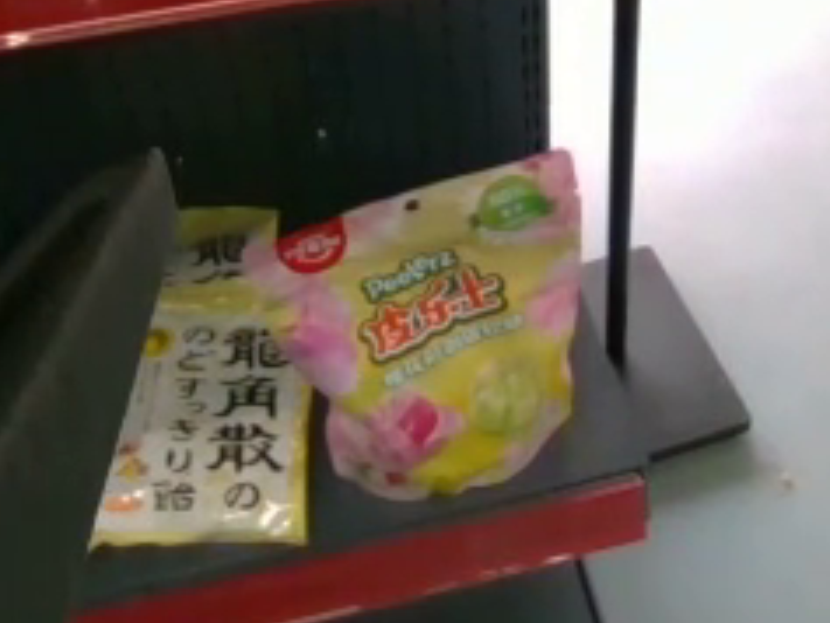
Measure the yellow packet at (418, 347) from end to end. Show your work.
Physical span ~ 15.8 cm
Endpoints: (309, 381), (577, 299)
Apparent span = sqrt((577 - 309)**2 + (381 - 299)**2) = 280 px
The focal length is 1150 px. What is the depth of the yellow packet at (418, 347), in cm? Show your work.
Distance from the camera = focal length * physical span / apparent span = 1150 * 15.8 / 280 = 64.9 cm
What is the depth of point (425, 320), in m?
0.632
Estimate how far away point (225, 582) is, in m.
0.672
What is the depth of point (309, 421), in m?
0.732
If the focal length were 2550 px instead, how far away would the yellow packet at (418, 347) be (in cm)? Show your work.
Distance from the camera = focal length * physical span / apparent span = 2550 * 15.8 / 280 = 143.9 cm
